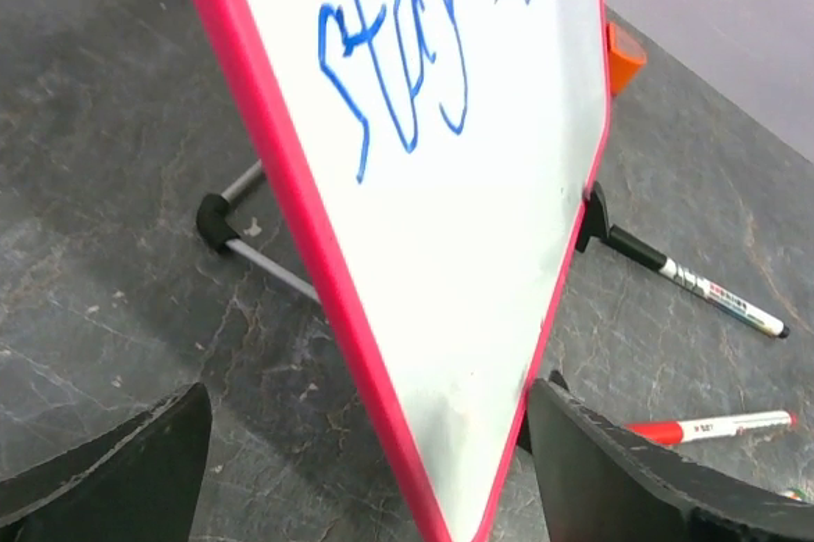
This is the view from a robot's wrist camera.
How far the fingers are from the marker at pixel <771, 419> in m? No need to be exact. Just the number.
0.27
